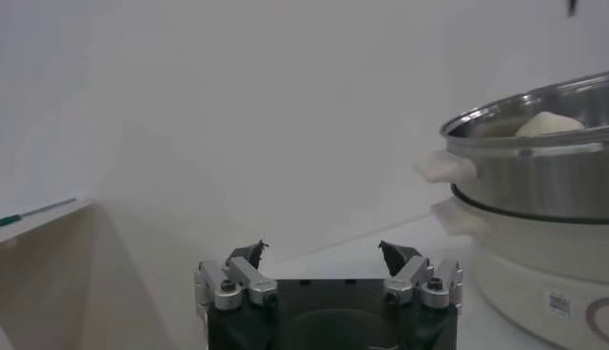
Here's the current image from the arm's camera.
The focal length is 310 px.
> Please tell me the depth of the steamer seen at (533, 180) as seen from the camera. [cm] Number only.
25.4
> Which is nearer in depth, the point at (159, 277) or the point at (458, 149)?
point at (458, 149)
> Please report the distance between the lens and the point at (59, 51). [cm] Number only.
55.3
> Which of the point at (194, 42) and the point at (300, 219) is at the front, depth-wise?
point at (194, 42)
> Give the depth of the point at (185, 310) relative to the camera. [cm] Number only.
69.3
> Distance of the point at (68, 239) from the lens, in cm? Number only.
63.3
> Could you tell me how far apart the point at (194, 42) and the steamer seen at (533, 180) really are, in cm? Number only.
55.8
